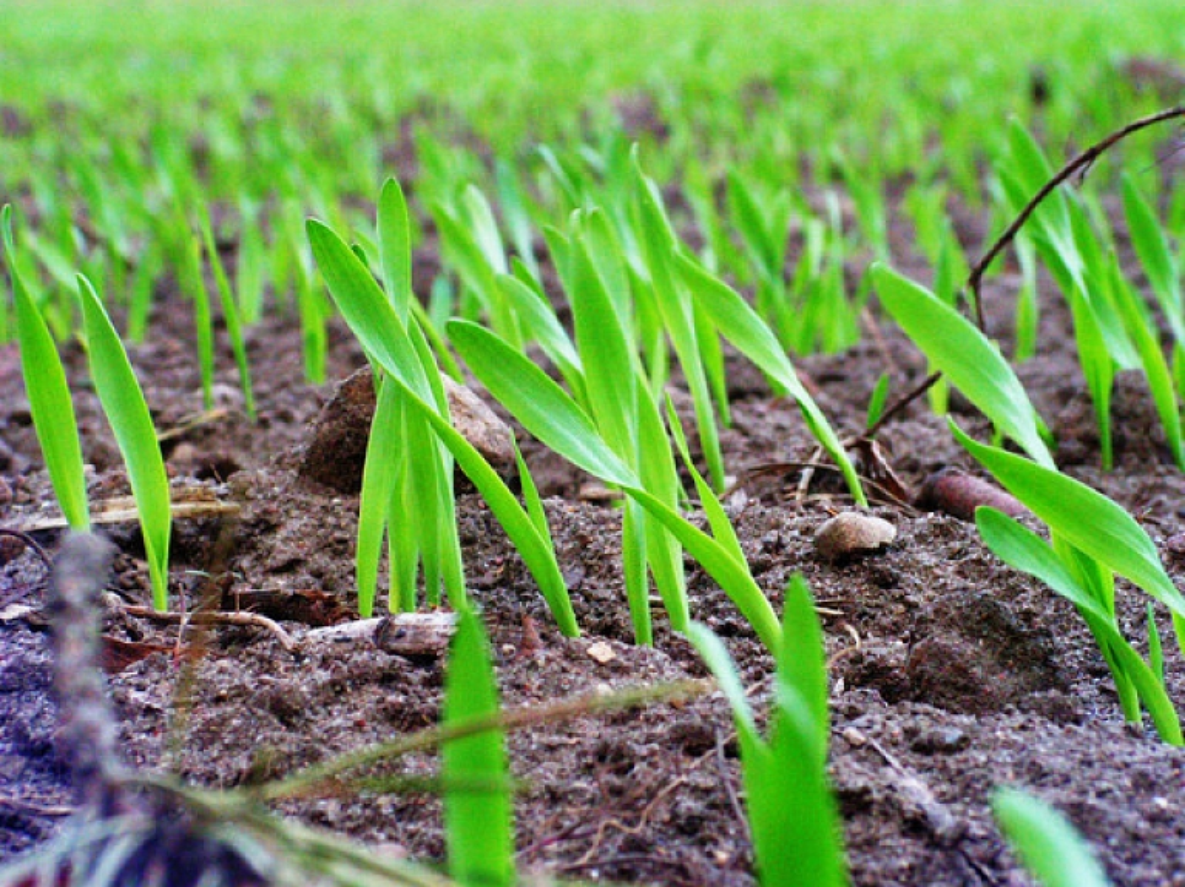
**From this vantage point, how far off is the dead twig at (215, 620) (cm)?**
41.3cm.

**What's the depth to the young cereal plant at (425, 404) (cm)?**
36.4cm.

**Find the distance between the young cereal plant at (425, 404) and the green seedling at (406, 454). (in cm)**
4.5cm.

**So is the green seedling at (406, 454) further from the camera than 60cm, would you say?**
No.

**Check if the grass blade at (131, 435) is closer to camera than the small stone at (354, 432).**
Yes.

